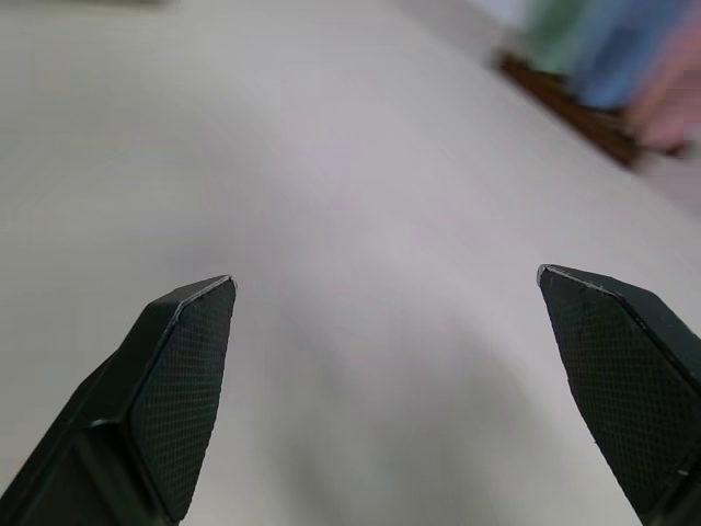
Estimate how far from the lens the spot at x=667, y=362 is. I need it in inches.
2.5 inches or so.
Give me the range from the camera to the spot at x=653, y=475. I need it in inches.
2.6 inches from the camera.
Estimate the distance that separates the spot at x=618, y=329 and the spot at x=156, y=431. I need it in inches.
Estimated: 3.0 inches.
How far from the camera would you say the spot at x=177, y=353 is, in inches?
It's roughly 2.8 inches from the lens.
